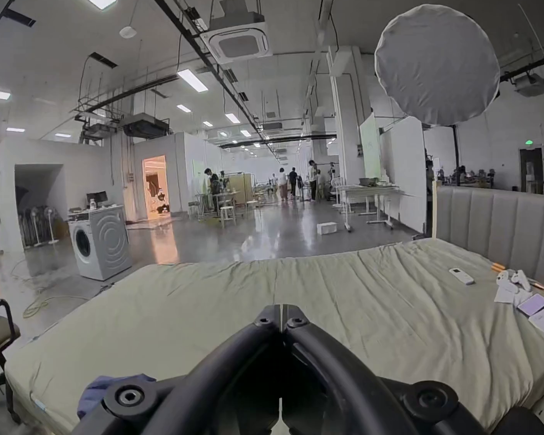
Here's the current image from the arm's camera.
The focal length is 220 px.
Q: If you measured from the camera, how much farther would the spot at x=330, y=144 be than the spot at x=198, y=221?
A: roughly 4.7 feet
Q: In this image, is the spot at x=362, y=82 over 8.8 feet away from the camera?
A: yes
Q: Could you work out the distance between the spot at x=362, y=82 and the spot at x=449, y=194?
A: roughly 20.4 feet
